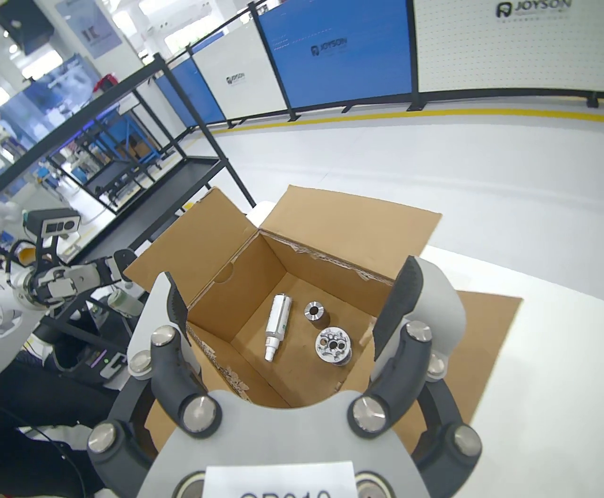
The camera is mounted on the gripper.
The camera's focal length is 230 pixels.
**At what distance from the camera does point x=395, y=233 appear (millimeters)?**
Approximately 326 millimeters.

**camera to point x=367, y=110 distance pls
Answer in millimeters.**
Approximately 2290 millimeters.

**camera to point x=259, y=185 distance pls
Answer in millimeters.**
Approximately 2148 millimeters.

**Do you think point x=306, y=72 or point x=378, y=369 is closer to the camera?**
Point x=378, y=369.

**So which is further, point x=117, y=253 or point x=239, y=354?**
Point x=239, y=354.

**I'm wondering how far point x=239, y=354 is from point x=259, y=185. Answer in millimeters.**
Approximately 1869 millimeters.

